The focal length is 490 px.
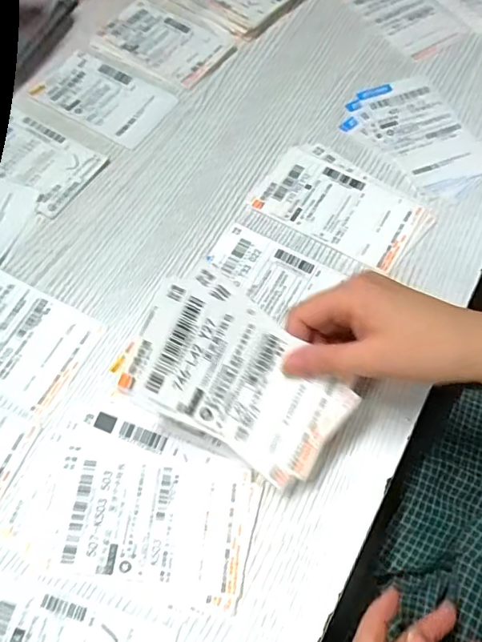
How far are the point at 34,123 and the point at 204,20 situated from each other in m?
0.207

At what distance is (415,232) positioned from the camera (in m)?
0.399

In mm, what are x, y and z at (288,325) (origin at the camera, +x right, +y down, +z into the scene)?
(30, 3, 302)

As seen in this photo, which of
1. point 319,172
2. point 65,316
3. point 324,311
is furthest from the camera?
point 319,172

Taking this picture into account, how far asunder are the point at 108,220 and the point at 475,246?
304 millimetres

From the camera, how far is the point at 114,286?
1.263ft

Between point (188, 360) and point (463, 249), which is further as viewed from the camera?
point (463, 249)

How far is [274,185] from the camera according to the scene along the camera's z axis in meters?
0.423

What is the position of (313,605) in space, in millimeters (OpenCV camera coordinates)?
(44, 171, 292)

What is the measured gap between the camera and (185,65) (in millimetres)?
481

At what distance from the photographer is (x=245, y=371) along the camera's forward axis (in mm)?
302

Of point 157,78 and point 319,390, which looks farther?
point 157,78

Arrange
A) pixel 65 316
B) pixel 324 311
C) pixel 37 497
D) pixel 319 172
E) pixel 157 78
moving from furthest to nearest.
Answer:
pixel 157 78, pixel 319 172, pixel 65 316, pixel 37 497, pixel 324 311

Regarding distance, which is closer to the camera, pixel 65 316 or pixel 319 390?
pixel 319 390

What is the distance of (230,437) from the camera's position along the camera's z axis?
30.0 centimetres

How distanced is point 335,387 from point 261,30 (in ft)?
1.302

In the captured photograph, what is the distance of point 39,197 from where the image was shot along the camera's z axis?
0.419 metres

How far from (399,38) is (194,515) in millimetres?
494

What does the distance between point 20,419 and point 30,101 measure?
0.311m

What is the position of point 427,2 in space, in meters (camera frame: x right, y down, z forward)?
(0.198, -0.338, 0.517)

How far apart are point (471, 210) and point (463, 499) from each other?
9.30 inches

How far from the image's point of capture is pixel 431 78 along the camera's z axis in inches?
18.62

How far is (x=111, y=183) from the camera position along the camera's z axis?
42.6 centimetres
